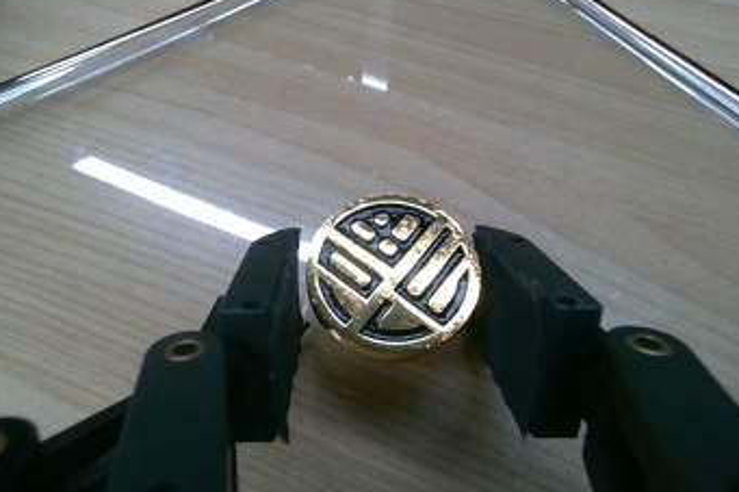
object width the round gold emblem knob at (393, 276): 3 centimeters.
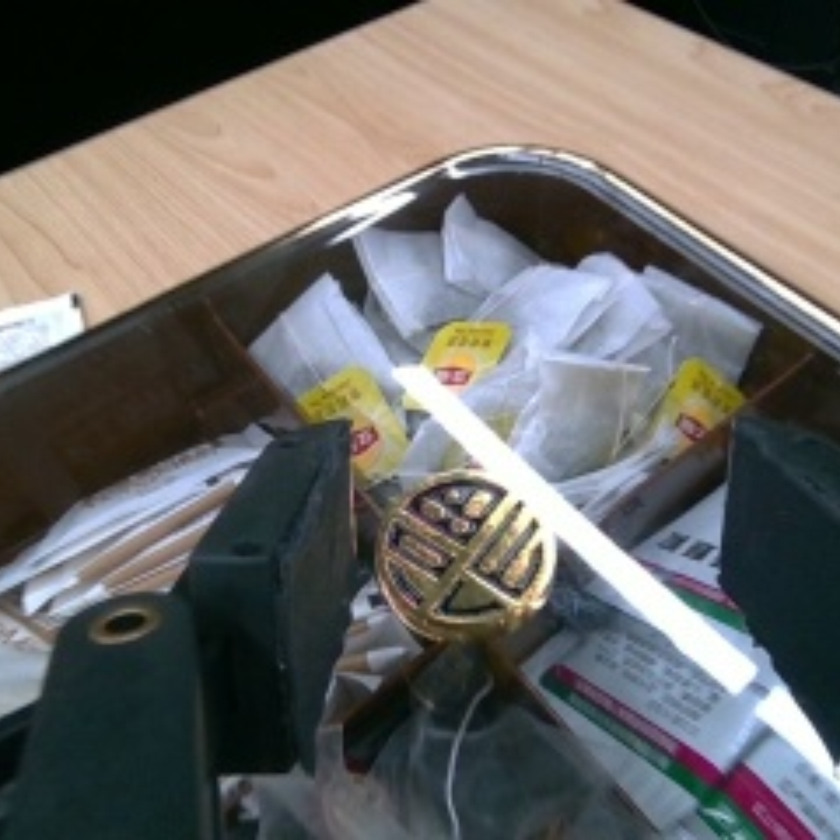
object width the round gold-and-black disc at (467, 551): 3 centimeters.
